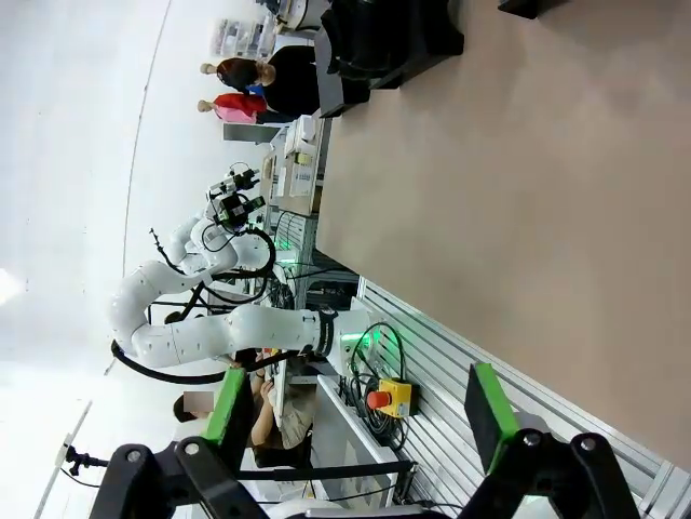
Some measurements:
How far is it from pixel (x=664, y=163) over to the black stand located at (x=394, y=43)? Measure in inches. approx 17.8 in
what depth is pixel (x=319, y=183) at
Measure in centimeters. The depth is 211.8 cm.
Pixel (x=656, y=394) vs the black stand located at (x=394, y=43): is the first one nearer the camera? yes
